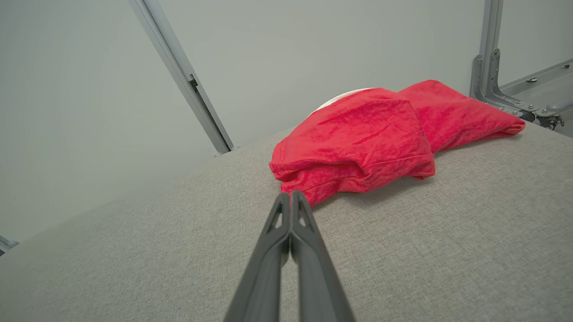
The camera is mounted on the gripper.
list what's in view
gripper fingers, red cloth, white curved edge, grey surface, metal frame, pale panels

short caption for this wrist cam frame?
Gripper facing a crumpled red cloth

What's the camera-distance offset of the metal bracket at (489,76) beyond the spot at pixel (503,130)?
The metal bracket at (489,76) is farther by 57.9cm.

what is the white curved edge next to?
It's just behind the red cloth, peeking out over the top of it.

